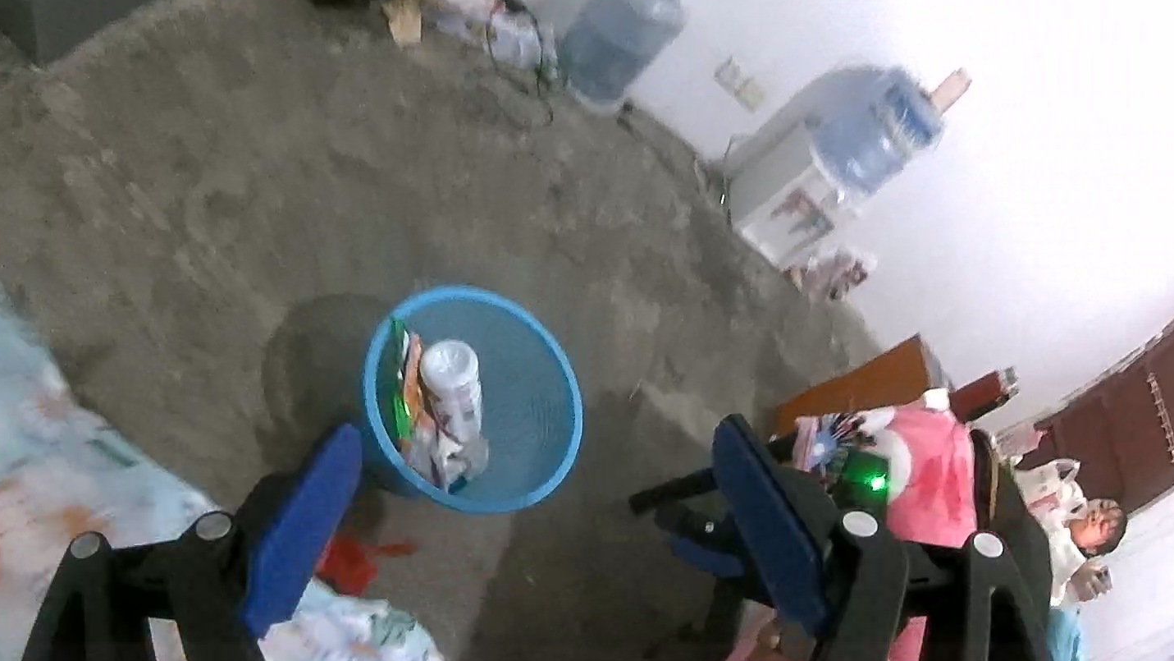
Operator: open gripper how much for the white bottle at pixel <451, 367>? A rough figure will do.
Robot: 2in, roughly.
Operator: If you stretched a string from the blue bin at pixel <528, 386> straight to the white bottle at pixel <451, 367>, how long would it be? A rough figure will do.
Robot: 5in
Operator: The white bottle at pixel <451, 367> — depth? A rough figure will do.
Robot: Approximately 22in.
